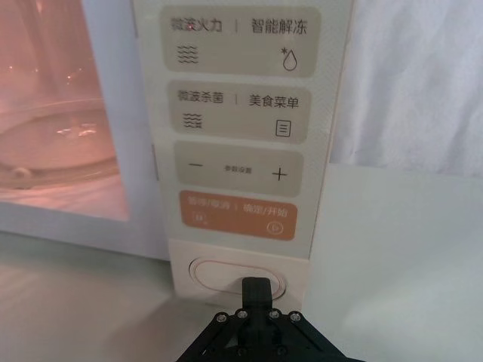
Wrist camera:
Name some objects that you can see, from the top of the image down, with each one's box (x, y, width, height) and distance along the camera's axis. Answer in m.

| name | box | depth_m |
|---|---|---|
| white microwave oven | [0, 0, 352, 305] | 0.128 |
| white paper towel | [331, 0, 152, 176] | 0.386 |
| glass turntable plate | [0, 100, 118, 89] | 0.304 |

